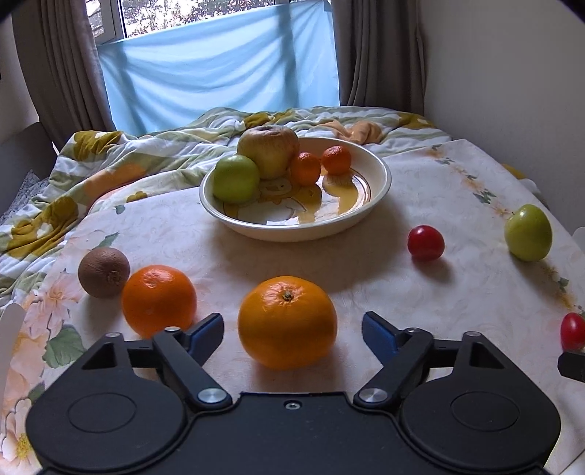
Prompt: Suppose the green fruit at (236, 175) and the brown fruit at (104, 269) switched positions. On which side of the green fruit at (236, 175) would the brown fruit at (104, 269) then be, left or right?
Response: Right

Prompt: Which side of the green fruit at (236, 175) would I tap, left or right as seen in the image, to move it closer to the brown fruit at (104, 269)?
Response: Right

